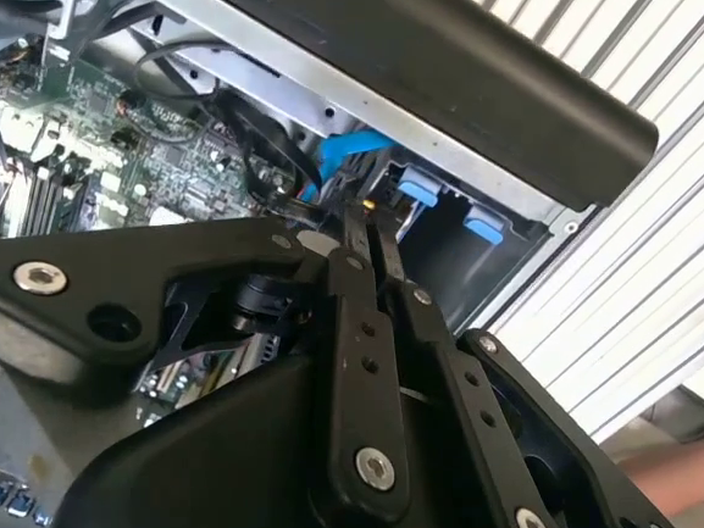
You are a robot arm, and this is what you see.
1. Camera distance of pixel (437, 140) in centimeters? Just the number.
16.9
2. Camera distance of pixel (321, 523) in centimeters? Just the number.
6.3
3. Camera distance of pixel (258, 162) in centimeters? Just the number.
33.9
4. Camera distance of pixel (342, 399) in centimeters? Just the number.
7.5
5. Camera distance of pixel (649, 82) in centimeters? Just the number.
30.2
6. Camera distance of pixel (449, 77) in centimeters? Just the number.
15.8
